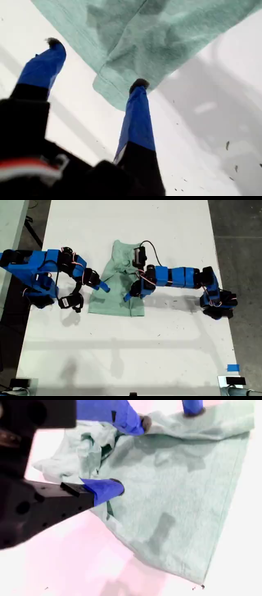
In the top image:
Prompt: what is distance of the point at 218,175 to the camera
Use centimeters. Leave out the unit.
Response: 21.7

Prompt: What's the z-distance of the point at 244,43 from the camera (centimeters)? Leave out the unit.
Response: 13.6

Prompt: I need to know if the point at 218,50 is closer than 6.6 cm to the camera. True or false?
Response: False.

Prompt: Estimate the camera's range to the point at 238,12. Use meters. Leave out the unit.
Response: 0.127

